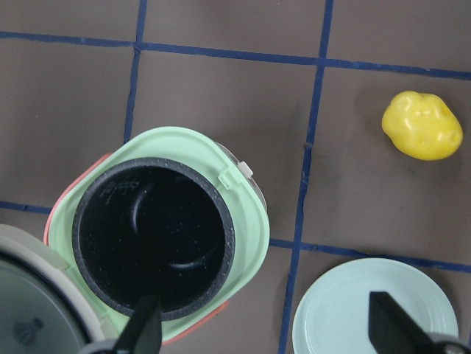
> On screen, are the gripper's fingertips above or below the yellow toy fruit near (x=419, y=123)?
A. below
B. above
A
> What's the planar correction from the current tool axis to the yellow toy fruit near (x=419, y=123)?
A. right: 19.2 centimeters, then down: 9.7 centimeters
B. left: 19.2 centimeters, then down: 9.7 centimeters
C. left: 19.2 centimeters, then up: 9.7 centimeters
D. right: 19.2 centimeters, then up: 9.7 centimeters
D
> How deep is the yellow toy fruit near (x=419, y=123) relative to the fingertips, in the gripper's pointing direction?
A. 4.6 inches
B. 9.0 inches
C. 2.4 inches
B
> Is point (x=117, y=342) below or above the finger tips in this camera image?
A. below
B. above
A
